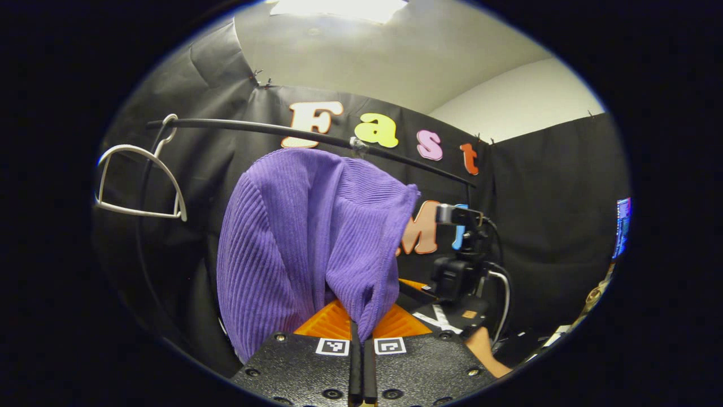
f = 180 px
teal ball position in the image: not found
